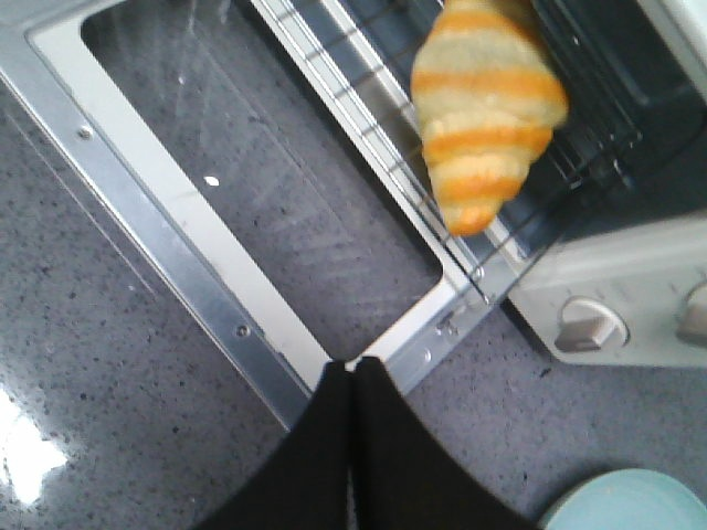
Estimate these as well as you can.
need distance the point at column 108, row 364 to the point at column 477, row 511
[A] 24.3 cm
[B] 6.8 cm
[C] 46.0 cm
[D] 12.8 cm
A
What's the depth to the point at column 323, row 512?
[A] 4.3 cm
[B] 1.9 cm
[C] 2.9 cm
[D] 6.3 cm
D
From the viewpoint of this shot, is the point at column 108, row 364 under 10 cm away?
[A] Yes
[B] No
B
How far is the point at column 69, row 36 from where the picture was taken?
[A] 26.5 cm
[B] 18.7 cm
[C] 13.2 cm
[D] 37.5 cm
A
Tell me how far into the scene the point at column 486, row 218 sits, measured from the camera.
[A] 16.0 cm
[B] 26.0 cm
B
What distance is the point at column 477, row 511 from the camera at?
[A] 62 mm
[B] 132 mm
A
